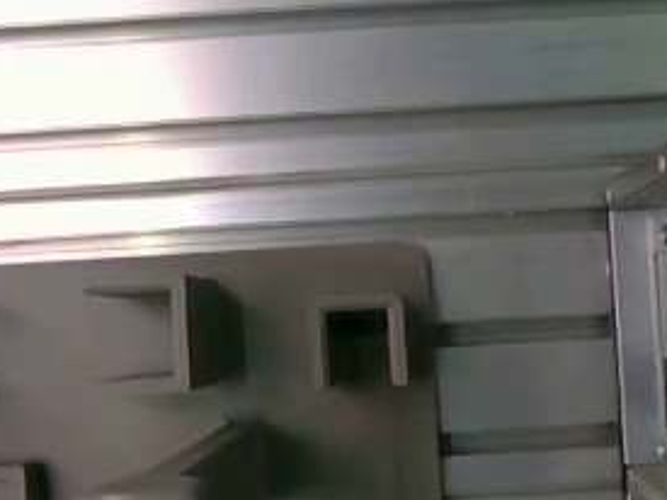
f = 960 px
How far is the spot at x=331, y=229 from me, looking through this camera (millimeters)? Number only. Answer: 358
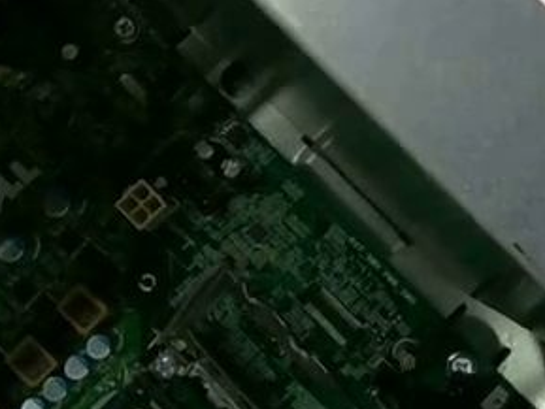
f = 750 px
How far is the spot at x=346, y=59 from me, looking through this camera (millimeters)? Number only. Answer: 68
